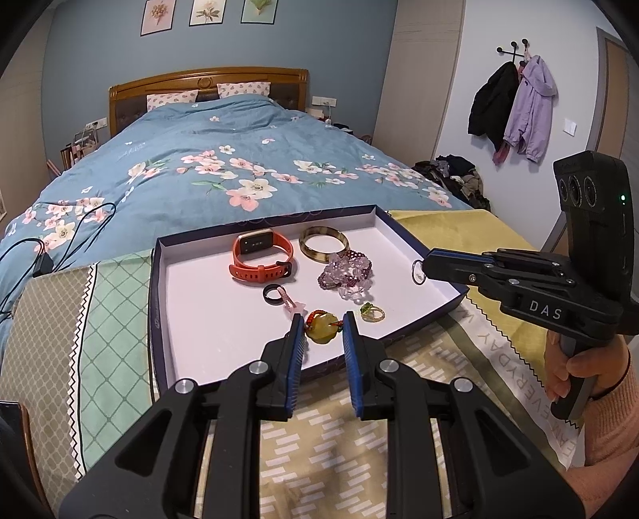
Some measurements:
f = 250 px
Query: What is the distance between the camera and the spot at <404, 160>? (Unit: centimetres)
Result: 217.4
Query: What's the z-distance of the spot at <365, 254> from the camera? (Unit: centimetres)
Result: 31.1
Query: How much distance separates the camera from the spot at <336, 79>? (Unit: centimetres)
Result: 196.4
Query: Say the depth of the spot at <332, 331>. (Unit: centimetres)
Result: 12.3
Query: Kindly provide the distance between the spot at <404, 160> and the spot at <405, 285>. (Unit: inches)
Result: 88.4
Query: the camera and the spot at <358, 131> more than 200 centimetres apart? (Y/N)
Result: Y
